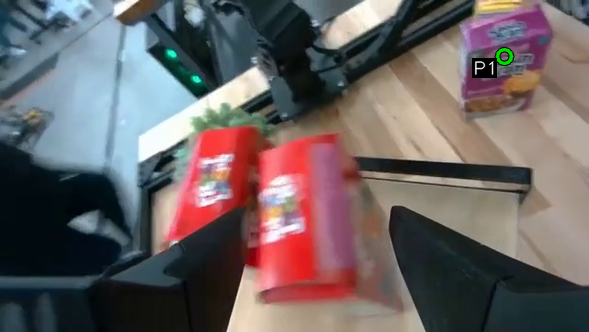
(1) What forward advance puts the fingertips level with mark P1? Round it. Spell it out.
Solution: Twenty-three centimetres.
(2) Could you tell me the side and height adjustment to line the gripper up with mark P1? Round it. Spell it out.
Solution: Twenty centimetres right, then six centimetres up.
